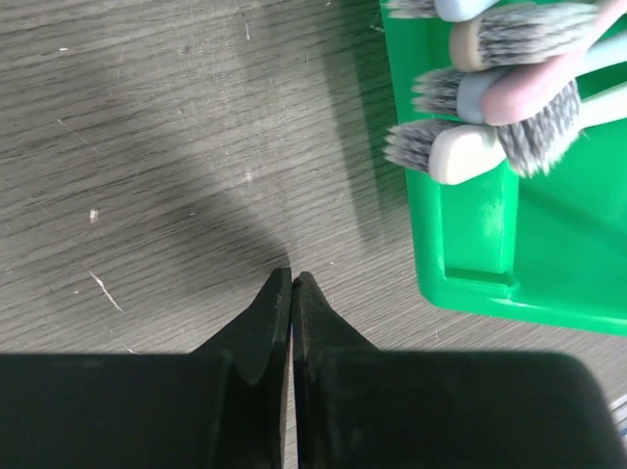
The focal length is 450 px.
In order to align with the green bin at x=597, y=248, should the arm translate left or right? right
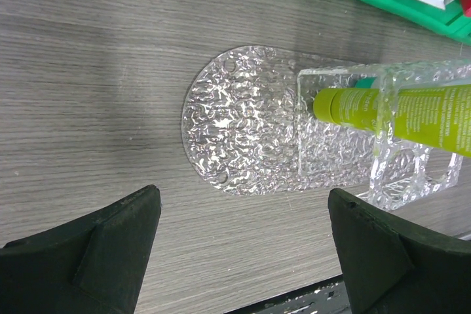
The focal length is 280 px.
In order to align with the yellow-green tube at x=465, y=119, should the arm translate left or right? right
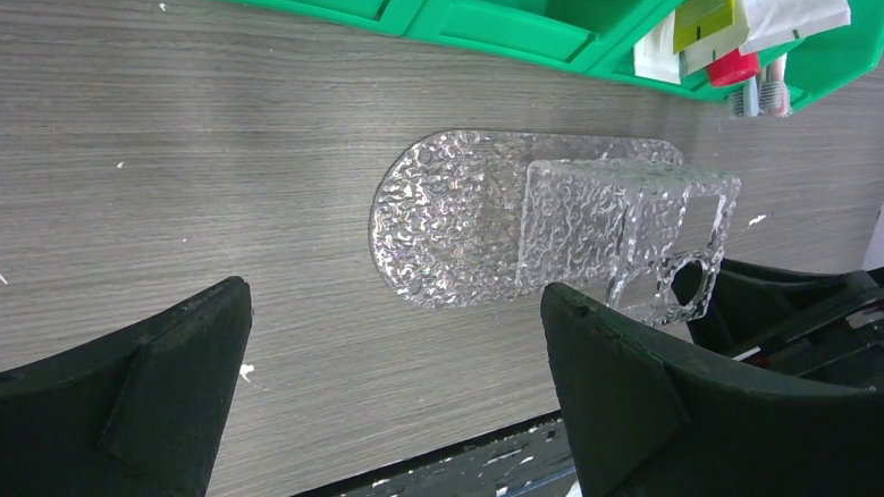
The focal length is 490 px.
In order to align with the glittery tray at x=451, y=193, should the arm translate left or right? right
